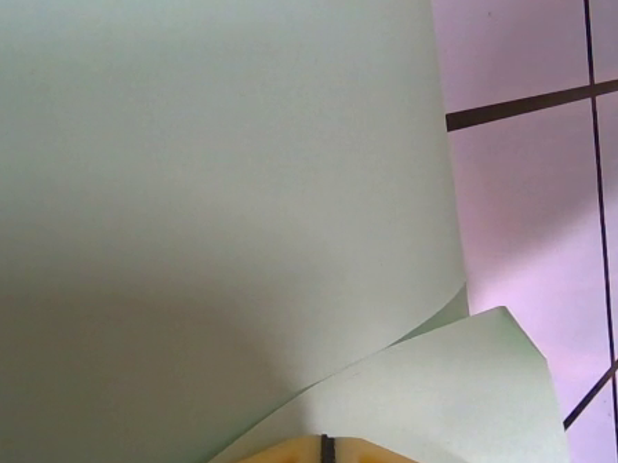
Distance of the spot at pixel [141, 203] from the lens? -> 3.0 inches
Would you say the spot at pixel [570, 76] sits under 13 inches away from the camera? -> Yes
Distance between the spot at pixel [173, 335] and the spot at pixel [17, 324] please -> 0.8 inches
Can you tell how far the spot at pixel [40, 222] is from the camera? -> 2.6 inches
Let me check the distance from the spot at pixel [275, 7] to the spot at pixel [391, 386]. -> 2.8 inches
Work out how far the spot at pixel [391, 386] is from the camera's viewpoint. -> 4.2 inches
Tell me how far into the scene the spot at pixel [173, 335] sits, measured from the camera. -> 3.1 inches
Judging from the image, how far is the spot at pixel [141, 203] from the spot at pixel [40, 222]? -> 0.5 inches
